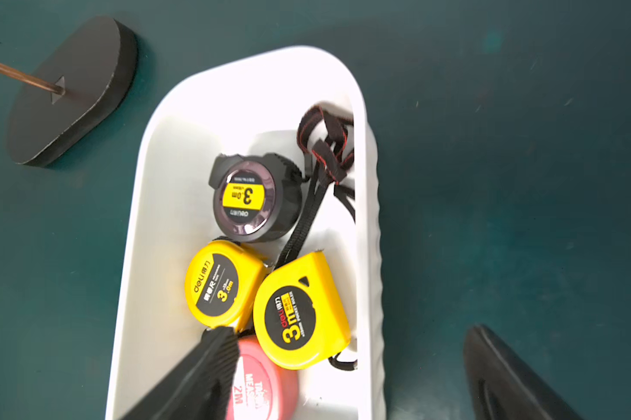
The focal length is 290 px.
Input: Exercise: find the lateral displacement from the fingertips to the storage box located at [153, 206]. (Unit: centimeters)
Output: For the fingers to line up with the storage box located at [153, 206], the hand should shift 13.7 cm to the left.
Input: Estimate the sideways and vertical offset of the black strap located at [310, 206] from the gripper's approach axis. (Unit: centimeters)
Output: To line the gripper up with the black strap located at [310, 206] in its own frame, it should move 2.4 cm to the left and 2.3 cm down.
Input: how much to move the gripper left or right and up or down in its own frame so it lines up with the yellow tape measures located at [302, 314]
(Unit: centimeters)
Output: Aligning the claw with the yellow tape measures located at [302, 314] in gripper coordinates takes 2.5 cm to the left and 6.1 cm down.
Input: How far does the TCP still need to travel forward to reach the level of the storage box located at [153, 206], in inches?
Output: The gripper's remaining advance to be level with the storage box located at [153, 206] is 4.6 in.
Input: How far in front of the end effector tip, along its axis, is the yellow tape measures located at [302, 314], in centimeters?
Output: Only counting the approach direction, the yellow tape measures located at [302, 314] is forward of the fingertip plane by 6.4 cm.
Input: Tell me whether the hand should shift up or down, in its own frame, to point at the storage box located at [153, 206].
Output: In the gripper's own frame, pointing straight at the storage box located at [153, 206] requires the gripper to move down.
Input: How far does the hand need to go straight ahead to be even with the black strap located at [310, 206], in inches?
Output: Ignoring sideways offset, the black strap located at [310, 206] is ahead of the fingertips along the gripper's axis by 4.7 in.
